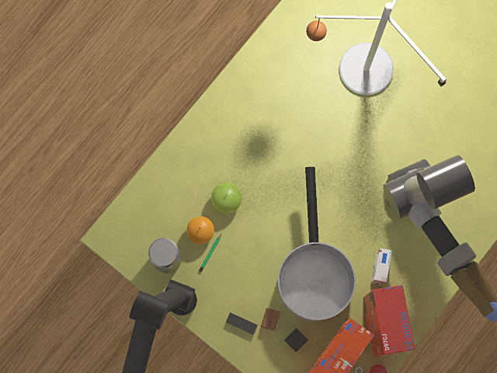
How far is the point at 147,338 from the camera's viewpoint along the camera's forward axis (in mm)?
2013

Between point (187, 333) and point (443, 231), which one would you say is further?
point (187, 333)

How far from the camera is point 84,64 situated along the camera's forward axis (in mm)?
3475

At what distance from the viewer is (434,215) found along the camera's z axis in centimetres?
231.3

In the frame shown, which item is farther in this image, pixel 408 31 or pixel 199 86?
pixel 199 86

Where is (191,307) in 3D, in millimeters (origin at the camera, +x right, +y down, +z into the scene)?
(-127, 269, 2537)

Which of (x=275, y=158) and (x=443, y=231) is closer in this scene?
(x=443, y=231)

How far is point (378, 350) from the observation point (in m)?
2.449

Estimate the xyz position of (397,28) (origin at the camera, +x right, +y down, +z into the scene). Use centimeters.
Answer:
(29.6, -31.3, 226.1)

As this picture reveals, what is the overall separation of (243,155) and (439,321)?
101.9 centimetres

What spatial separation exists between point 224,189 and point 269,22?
16.82 inches

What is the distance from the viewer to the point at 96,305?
10.972ft

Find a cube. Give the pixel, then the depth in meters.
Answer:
(296, 339), 2.521 meters

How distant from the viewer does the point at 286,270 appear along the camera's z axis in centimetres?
258.3

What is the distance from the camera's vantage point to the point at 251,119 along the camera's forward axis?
2650 mm

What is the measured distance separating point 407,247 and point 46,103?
1.355 metres

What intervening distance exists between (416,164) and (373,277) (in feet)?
0.892

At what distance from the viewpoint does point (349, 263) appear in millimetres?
2495
